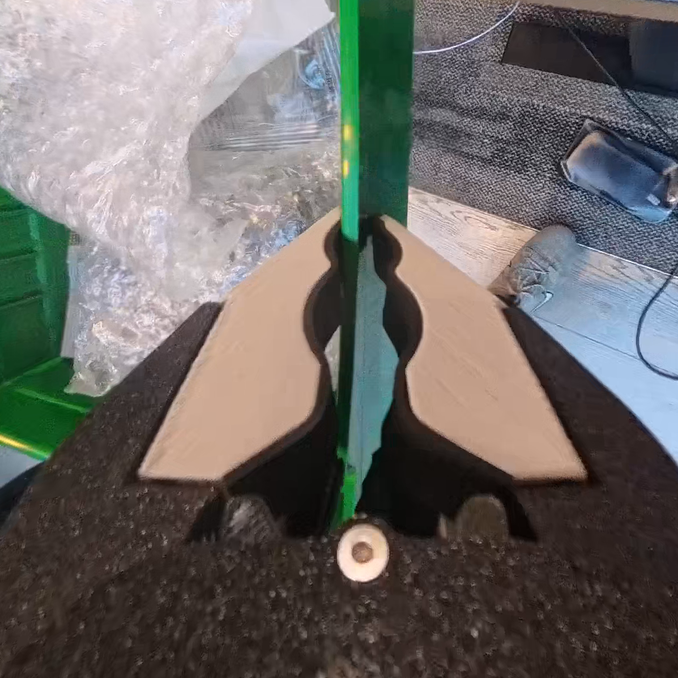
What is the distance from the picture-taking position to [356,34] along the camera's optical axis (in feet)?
0.320

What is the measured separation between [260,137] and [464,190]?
33.65 inches

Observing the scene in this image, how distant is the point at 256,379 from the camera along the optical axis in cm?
8.1

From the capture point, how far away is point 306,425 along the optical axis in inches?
2.90

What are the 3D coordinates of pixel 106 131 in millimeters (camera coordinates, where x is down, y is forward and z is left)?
(-76, 159, 84)

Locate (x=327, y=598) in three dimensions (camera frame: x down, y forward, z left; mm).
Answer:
(26, 54, 1)

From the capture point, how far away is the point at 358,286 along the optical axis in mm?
125

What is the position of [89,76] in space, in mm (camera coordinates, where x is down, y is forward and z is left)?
(-95, 155, 89)

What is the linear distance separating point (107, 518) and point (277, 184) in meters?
0.124

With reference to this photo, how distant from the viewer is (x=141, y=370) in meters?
0.084

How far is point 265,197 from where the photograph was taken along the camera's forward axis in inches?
6.32

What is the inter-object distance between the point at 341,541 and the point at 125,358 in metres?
0.191

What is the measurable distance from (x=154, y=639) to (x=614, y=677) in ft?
0.145

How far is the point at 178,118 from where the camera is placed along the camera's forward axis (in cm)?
14.5

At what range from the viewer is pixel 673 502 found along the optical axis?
0.063m

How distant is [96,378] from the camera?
0.781 ft

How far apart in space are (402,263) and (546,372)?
41 mm
